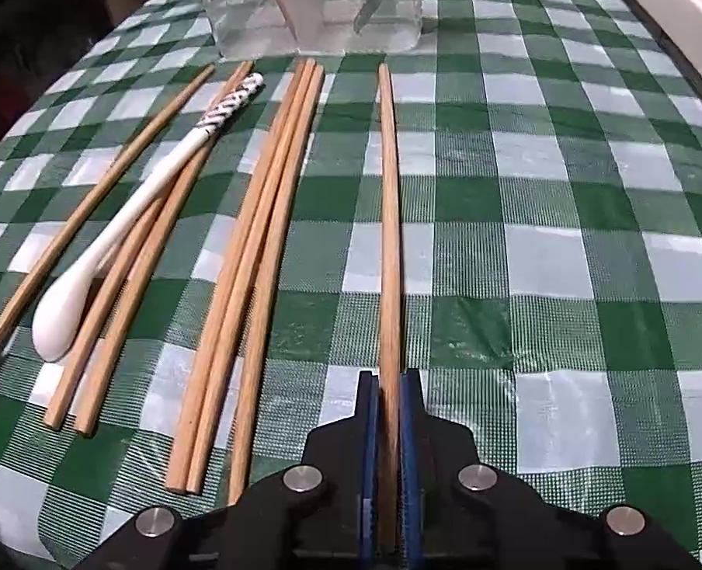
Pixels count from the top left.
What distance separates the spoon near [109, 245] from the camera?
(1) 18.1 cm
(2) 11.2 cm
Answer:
1
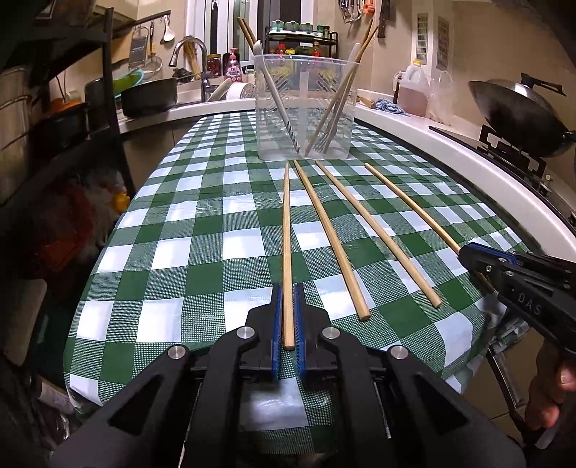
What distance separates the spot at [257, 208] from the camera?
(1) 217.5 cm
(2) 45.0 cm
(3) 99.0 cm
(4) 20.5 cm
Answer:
4
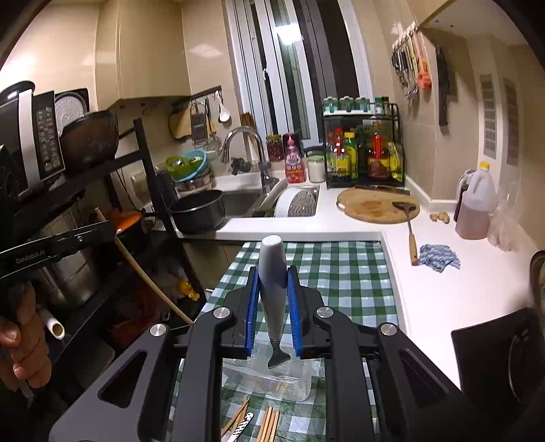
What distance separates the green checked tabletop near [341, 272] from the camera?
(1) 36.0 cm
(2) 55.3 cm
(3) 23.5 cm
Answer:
2
